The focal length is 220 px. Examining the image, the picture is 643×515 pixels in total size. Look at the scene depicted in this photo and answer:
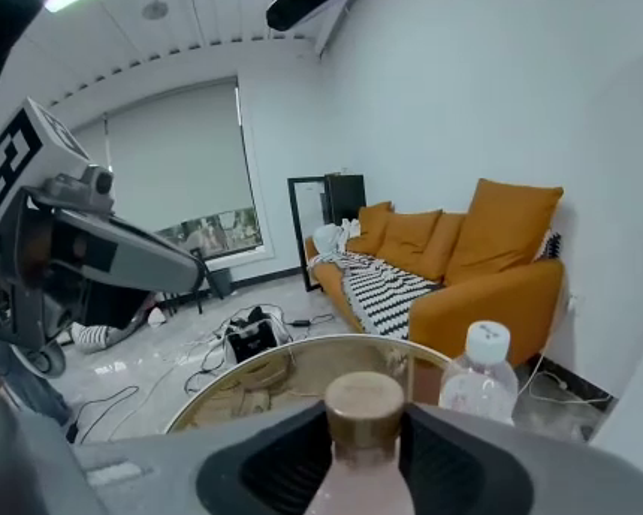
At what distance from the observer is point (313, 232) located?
2223 millimetres

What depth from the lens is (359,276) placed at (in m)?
1.272

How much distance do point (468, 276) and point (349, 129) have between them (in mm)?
2170

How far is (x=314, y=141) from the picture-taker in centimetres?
279.6

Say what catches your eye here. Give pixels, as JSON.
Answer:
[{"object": "water bottle", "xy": [482, 373]}]

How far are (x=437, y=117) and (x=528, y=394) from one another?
150.2cm

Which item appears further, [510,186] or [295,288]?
[295,288]

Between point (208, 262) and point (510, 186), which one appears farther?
point (208, 262)

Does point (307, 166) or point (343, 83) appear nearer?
point (343, 83)

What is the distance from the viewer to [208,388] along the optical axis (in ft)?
1.496

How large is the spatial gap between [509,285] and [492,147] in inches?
28.19

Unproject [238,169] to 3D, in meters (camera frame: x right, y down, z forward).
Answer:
(-1.073, -1.127, 2.851)

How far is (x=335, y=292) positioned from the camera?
1359 mm

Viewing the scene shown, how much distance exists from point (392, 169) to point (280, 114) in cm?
180.0

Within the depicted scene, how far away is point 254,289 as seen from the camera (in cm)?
276.7

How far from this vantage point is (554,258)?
596 millimetres

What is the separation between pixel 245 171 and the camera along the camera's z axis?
2.878 meters

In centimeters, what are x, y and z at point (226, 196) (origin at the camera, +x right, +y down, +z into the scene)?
(-122.9, -79.2, 288.8)
